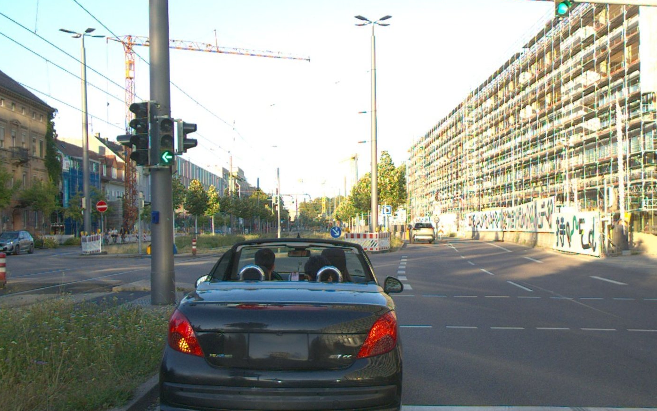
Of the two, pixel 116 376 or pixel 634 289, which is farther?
pixel 634 289

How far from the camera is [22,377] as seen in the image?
651 centimetres

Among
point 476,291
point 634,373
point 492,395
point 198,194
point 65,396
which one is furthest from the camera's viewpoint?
point 198,194

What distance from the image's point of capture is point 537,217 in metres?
50.4

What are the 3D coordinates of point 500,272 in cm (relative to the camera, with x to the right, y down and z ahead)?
(562, 210, 2464)

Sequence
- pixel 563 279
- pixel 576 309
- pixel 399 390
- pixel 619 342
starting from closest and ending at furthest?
1. pixel 399 390
2. pixel 619 342
3. pixel 576 309
4. pixel 563 279

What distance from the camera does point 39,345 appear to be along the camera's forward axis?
7744mm

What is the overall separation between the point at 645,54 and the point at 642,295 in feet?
133

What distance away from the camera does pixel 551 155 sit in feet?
258

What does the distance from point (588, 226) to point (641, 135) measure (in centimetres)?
1915

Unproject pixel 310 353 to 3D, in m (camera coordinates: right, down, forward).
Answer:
(-0.12, 0.90, 4.85)

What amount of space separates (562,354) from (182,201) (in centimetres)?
5022

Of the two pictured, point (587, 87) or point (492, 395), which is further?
point (587, 87)

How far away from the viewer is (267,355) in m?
4.94

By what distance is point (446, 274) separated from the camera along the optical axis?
2383cm

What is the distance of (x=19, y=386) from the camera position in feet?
19.0

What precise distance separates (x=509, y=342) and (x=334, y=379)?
5.72 metres

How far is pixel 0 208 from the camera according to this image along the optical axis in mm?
65304

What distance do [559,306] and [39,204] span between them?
6781cm

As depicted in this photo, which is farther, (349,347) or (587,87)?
(587,87)

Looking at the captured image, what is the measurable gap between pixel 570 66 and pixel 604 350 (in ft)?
206

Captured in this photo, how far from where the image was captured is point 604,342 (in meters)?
10.0

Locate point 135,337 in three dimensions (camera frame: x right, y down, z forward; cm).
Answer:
(-208, 136, 828)
